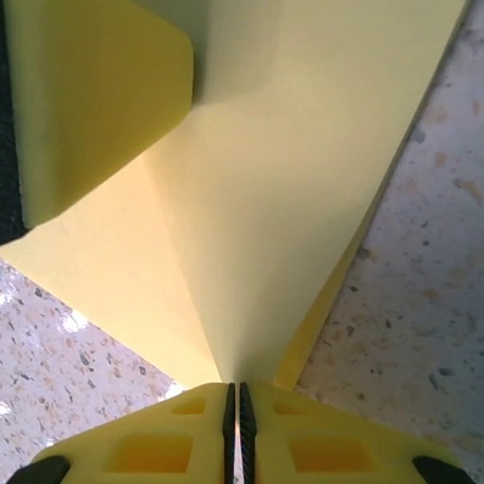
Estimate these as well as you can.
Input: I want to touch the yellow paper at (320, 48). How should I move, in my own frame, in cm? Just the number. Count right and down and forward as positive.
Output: (1.3, -6.4, 1.3)
